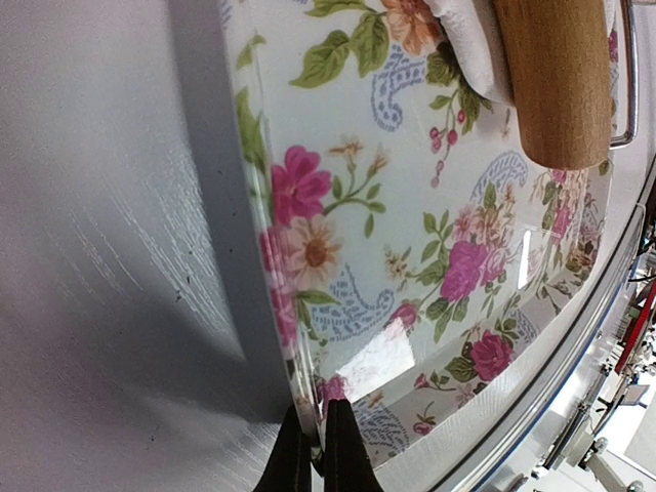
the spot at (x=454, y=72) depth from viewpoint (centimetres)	8.6
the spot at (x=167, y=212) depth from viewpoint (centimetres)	6.2
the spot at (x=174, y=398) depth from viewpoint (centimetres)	7.4
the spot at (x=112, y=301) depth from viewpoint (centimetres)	6.0
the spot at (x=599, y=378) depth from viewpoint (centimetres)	60.9
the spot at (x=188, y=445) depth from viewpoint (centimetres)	8.1
